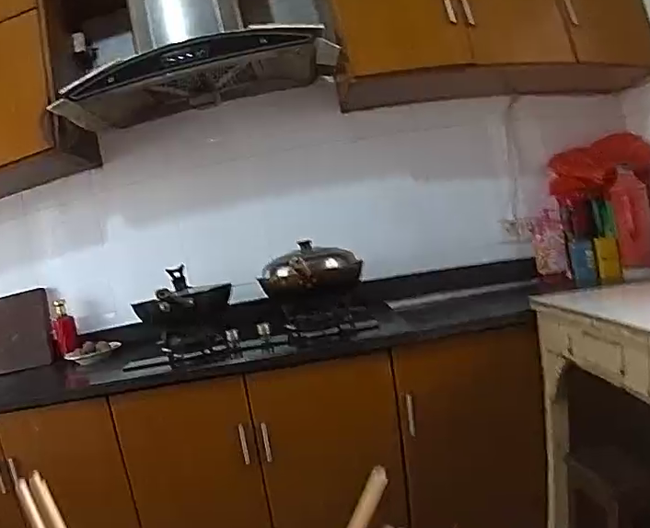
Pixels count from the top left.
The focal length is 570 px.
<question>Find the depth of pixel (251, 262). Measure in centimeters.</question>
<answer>Pixel (251, 262) sits about 196.0 centimeters away.</answer>
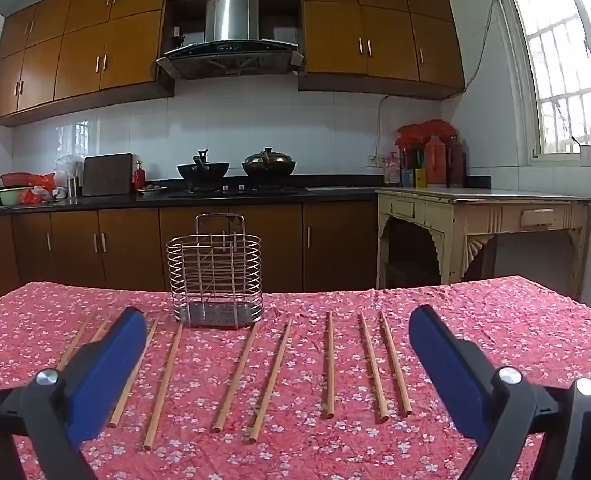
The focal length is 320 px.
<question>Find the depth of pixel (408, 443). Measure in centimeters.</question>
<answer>Pixel (408, 443) sits about 23.4 centimeters away.</answer>
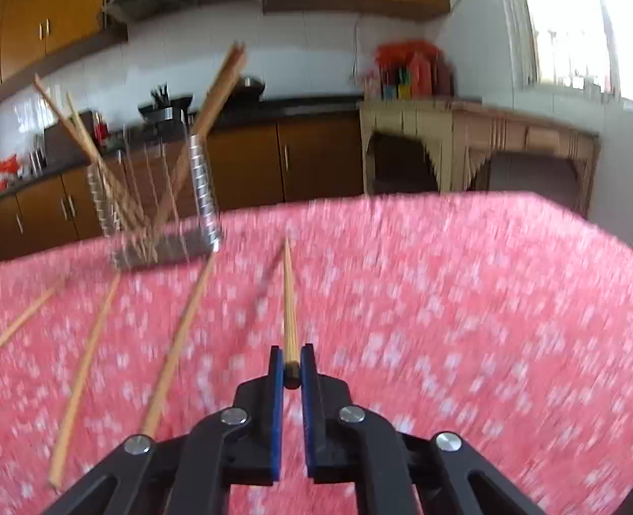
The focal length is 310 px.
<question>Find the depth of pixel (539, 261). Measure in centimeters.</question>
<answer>Pixel (539, 261) sits about 30.5 centimeters away.</answer>
